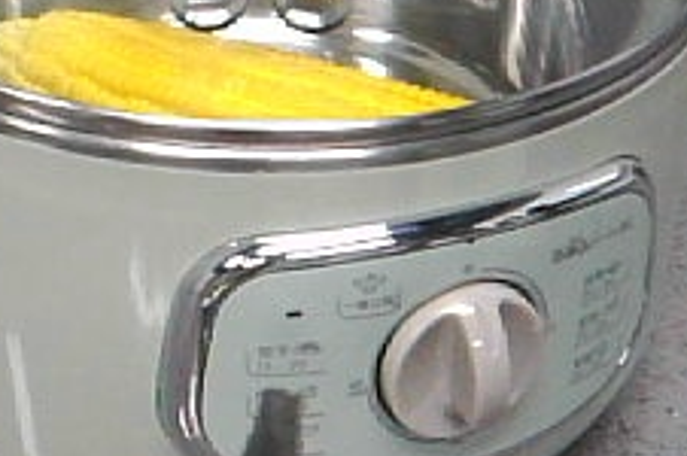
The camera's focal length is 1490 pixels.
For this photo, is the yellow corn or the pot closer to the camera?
Going with the pot.
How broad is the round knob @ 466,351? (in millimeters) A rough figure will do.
About 41 mm.
